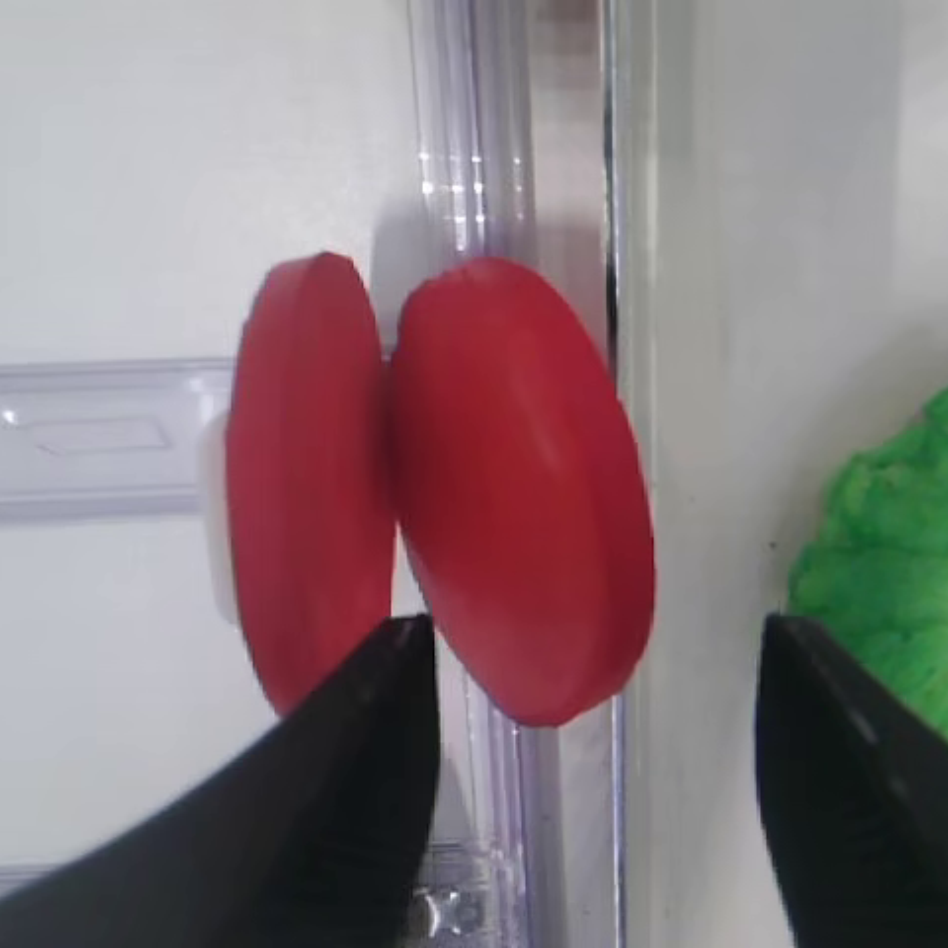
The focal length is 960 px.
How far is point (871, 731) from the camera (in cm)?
8.8
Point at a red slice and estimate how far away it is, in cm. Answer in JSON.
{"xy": [514, 455], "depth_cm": 14.0}
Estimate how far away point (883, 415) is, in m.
0.212
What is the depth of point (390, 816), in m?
0.096
